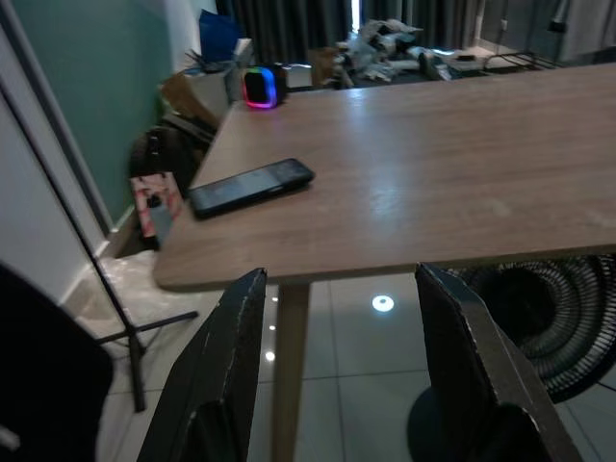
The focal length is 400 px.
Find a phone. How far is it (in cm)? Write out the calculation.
Pixel: (246, 188)
Endpoints: (192, 205), (308, 169)
Size in the image = √((308 - 192)² + (205 - 169)²) = 121 px
Real size ≈ 14.5 cm
Depth = focal length × real size / size in the image = 400 × 14.5 / 121 = 47.9 cm
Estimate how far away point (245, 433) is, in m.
0.08
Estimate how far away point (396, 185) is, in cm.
46.4
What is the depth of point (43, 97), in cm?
125.6
